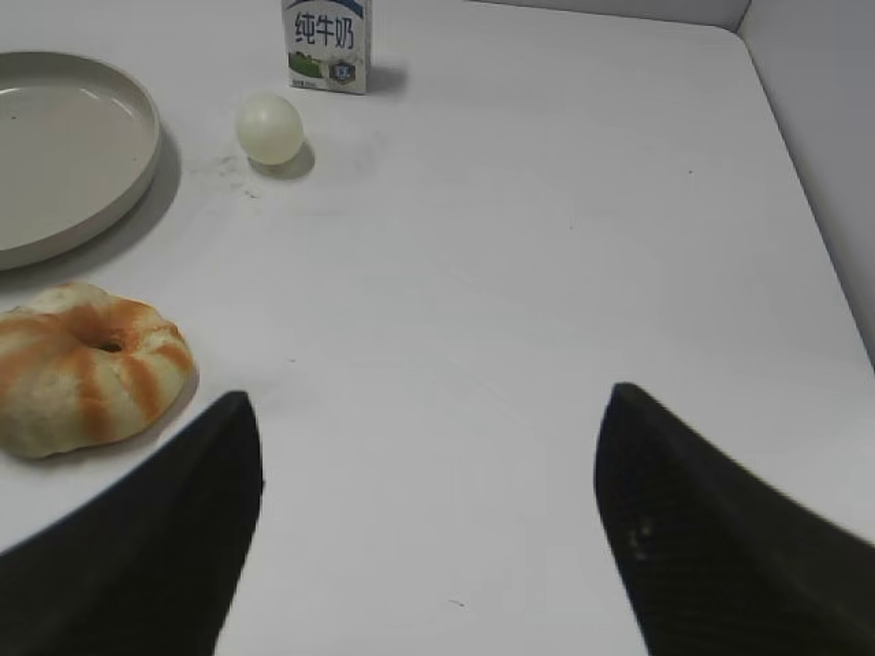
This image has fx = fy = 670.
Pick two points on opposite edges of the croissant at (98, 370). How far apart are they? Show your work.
Actual span: about 8.6 cm
Edges: (98, 289), (98, 446)
Span in pixels = 446 - 289 = 157 px
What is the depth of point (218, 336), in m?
0.409
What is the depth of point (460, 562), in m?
0.328
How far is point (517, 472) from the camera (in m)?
0.358
